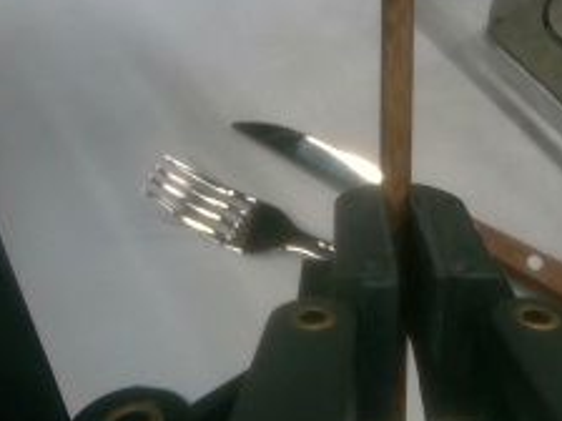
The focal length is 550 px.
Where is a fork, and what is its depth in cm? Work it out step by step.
Pixel: (247, 224)
Edges: (225, 247), (248, 197)
Apparent span = √((248 − 225)² + (247 − 197)²) = 55 px
Actual span ≈ 2.4 cm
Distance from the camera = focal length × actual span / apparent span = 550 × 2.4 / 55 = 24.0 cm
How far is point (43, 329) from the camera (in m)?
0.213
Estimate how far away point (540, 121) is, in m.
0.247
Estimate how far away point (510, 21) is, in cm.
24.9
